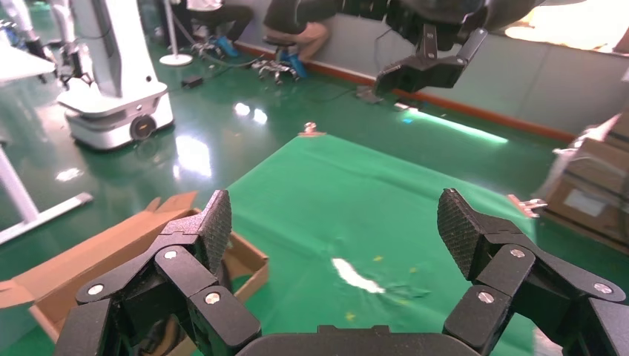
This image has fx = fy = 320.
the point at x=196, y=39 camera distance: 4.1 m.
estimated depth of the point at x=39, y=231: 1.5 m.
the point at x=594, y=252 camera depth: 1.6 m.
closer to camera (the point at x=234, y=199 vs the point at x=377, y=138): The point at x=234, y=199.
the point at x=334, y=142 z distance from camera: 0.9 m.
